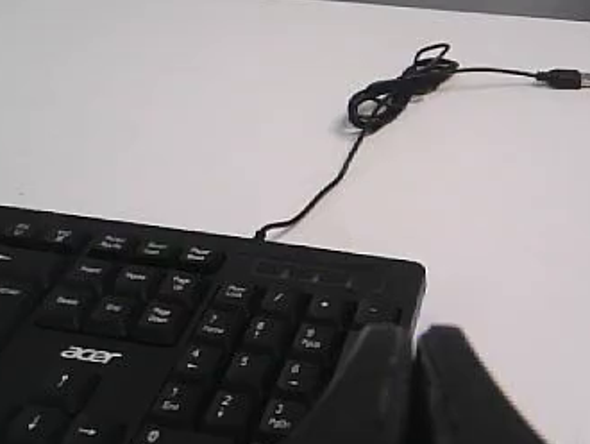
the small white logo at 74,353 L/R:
Left
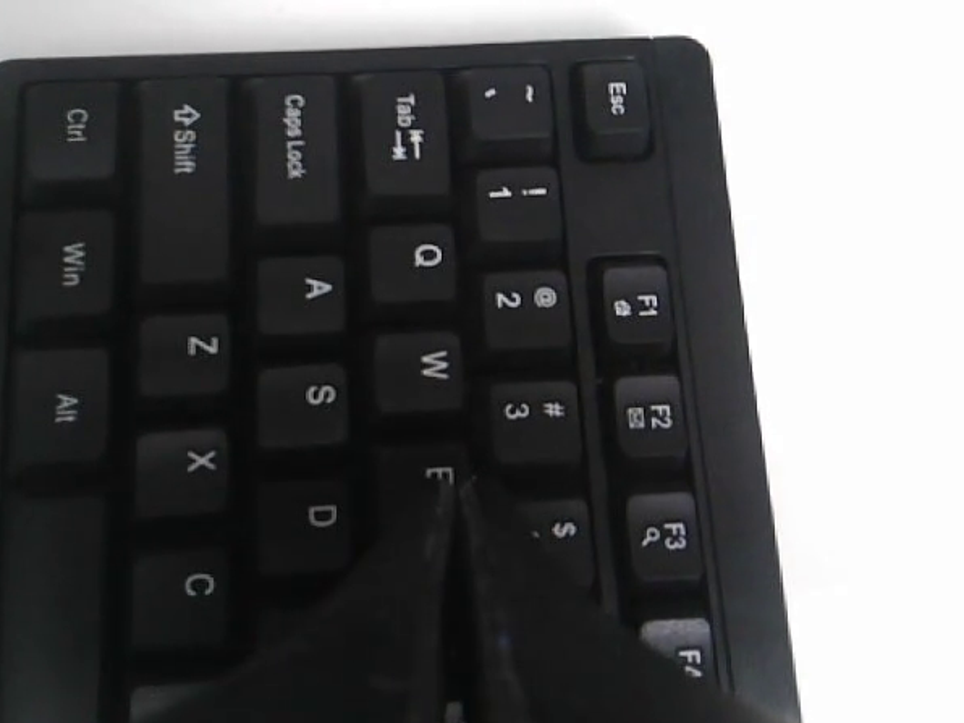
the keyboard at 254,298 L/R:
Left
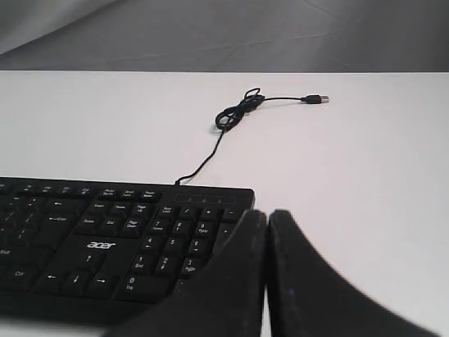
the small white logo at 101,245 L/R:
Left
